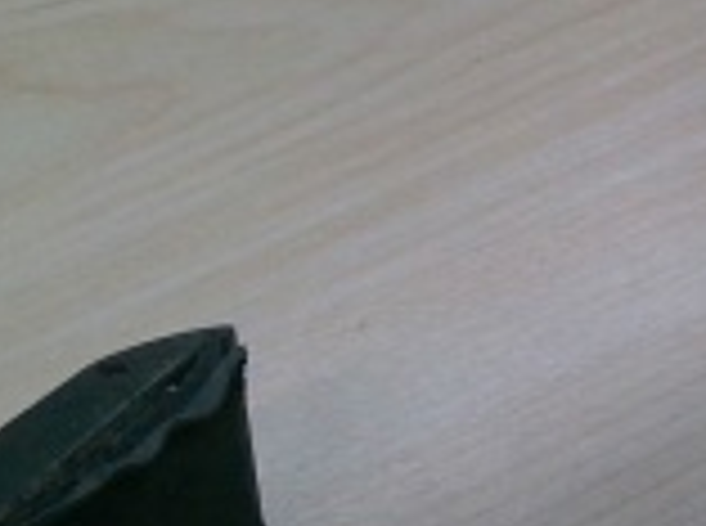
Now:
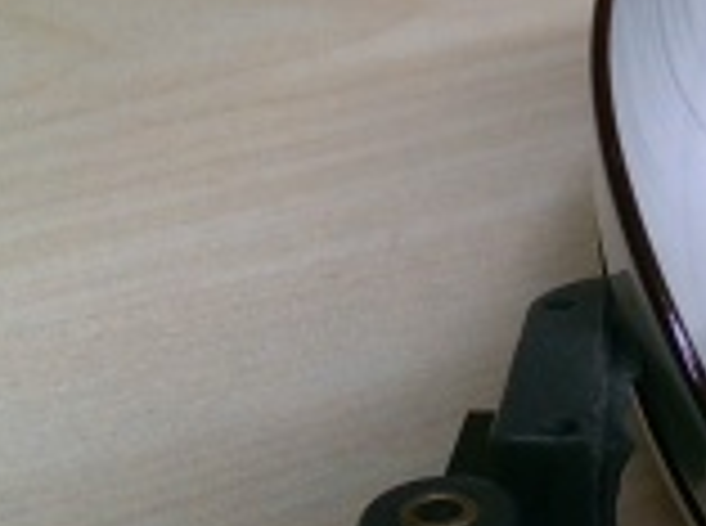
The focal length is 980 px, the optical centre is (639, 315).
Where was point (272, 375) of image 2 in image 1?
[672, 276]
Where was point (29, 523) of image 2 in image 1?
[470, 462]
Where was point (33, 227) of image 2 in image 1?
[400, 176]
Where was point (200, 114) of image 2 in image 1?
[527, 41]
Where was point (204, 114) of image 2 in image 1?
[531, 40]
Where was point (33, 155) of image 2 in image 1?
[383, 110]
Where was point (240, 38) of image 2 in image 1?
out of view
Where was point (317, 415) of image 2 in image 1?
out of view
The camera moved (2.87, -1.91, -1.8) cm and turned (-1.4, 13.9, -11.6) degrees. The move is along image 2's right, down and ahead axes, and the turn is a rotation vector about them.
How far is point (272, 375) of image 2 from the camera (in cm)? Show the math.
Match in image 1: (672, 276)
Lens distortion: small
Corrected for the turn = (672, 276) rotated by (1.4, -13.9, 11.6) degrees = (443, 234)
Shift in x = 443 − 272 = 171 px
Pixels from centre = 443 − 639 = -196 px
Depth = (focal length × move right − pixels from centre × move ahead) / shift = (980 × 2.87 − (-196) × (-1.8)) / 171 = (2812.6 − 352.8) / 171 = 2459.8 / 171 = 14.4 cm
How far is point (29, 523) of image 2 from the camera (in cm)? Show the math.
Match in image 1: (470, 462)
Lens distortion: small
Corrected for the turn = (470, 462) rotated by (1.4, -13.9, 11.6) degrees = (185, 383)
Shift in x = 185 − 29 = 156 px
Pixels from centre = 185 − 639 = -454 px
Depth = (focal length × move right − pixels from centre × move ahead) / shift = (980 × 2.87 − (-454) × (-1.8)) / 156 = (2812.6 − 817.2) / 156 = 1995.4 / 156 = 12.8 cm
